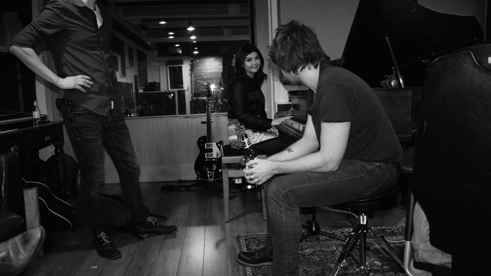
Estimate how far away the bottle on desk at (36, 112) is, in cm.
292.4
